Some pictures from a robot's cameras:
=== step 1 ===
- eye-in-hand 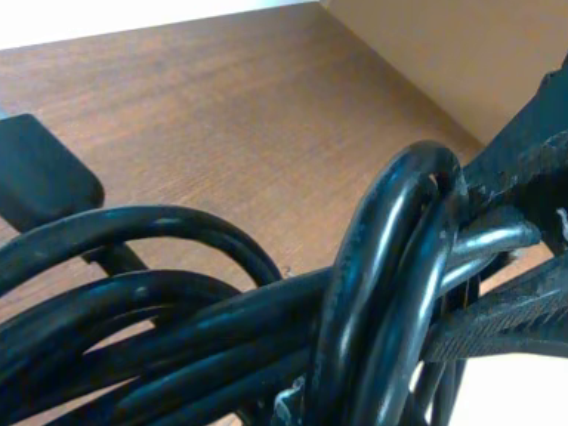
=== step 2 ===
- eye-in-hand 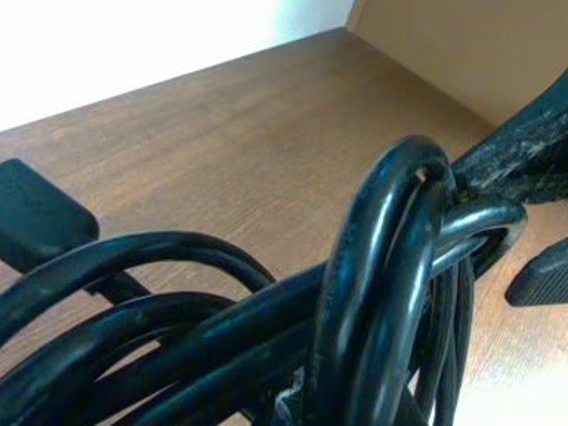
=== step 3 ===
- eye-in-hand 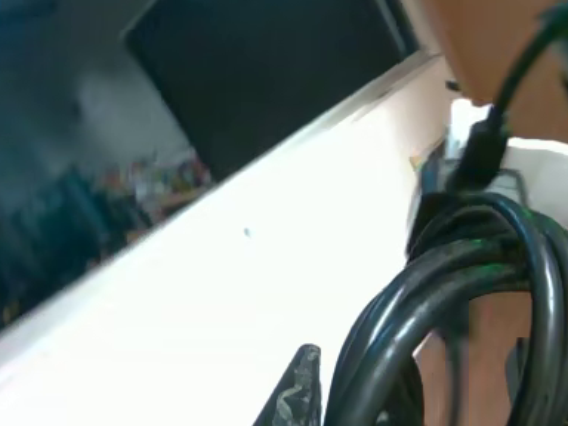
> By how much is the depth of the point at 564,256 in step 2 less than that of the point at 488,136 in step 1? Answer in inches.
30.2 in
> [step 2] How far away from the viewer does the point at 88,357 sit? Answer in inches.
4.0 in
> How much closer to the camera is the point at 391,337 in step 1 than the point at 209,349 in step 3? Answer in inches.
18.7 in
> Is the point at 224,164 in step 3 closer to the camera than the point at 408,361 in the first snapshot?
no
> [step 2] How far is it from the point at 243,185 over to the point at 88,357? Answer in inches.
18.3 in
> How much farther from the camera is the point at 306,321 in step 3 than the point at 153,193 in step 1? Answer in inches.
5.9 in
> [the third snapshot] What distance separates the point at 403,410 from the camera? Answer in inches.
2.7 in
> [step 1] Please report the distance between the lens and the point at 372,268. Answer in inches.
3.2 in
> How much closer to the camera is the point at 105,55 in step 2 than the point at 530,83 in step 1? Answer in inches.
8.6 in
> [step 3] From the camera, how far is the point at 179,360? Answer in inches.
20.9 in
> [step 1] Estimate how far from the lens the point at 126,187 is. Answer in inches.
18.7 in
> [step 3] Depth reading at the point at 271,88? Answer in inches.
28.1 in
